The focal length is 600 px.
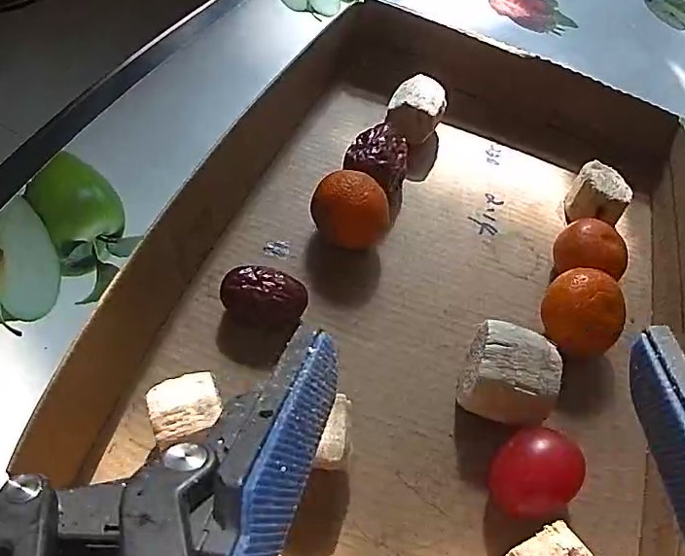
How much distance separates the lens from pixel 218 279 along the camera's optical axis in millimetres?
236

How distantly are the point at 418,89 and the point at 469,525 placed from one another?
0.201 m

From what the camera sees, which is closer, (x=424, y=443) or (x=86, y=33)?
(x=424, y=443)

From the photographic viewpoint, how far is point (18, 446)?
15.1 centimetres

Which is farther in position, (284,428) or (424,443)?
(424,443)

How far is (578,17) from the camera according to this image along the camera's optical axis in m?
0.420

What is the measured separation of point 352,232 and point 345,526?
0.112 metres

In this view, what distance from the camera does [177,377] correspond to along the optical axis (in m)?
0.190

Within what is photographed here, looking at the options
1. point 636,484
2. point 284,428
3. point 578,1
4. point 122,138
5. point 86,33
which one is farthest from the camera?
point 86,33

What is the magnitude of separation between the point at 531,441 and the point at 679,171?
0.185 meters

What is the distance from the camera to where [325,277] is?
0.242 meters

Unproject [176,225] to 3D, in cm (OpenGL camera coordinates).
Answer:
(-6.2, 1.7, -21.6)

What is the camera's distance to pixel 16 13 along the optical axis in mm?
1525

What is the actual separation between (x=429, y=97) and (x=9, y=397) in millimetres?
231

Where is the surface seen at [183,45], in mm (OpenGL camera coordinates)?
(-85, 113, -281)

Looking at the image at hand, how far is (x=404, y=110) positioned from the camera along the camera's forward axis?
0.913ft

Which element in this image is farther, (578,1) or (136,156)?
(578,1)

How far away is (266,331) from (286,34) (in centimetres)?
18.6

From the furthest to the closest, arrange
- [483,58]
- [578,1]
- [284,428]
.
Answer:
1. [578,1]
2. [483,58]
3. [284,428]

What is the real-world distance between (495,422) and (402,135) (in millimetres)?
147

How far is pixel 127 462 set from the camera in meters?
0.189

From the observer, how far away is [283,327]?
0.222 m

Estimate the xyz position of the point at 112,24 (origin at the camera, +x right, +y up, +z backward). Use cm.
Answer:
(-70.3, 68.4, -153.8)
